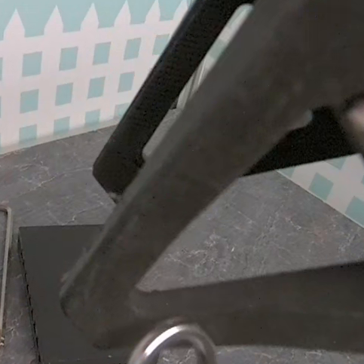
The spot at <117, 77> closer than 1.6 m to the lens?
yes

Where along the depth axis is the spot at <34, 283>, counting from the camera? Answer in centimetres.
Somewhere near 44 cm.

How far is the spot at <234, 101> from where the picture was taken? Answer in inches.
Roughly 3 in from the viewpoint.

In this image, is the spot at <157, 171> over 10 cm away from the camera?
no

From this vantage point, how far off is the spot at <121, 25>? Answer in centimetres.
75 cm.

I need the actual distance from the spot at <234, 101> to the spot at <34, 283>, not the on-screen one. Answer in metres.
Estimated: 0.40 m.

